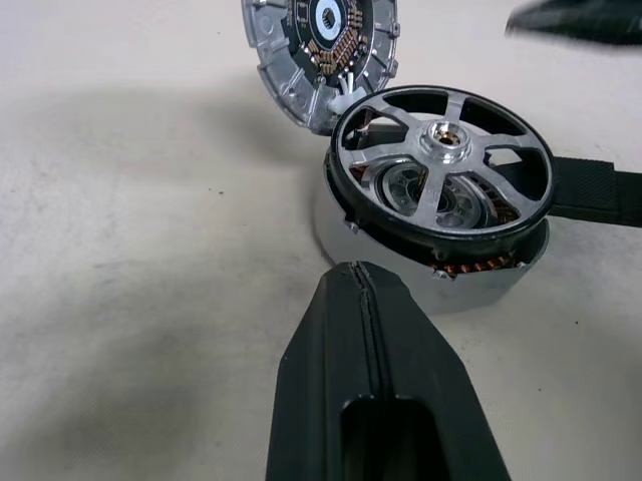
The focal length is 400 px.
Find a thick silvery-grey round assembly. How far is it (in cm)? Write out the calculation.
Position in the image: (435, 192)
Edges: (245, 21), (521, 276)
Size in the image = sqrt((521 - 245)**2 + (276 - 21)**2) = 376 px
Real size ~ 12.9 cm
Depth = focal length * real size / size in the image = 400 * 12.9 / 376 = 13.7 cm
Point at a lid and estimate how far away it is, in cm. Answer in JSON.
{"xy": [326, 50], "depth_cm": 16.5}
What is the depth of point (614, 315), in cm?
17.1
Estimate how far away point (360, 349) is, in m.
0.07
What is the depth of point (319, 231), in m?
0.16
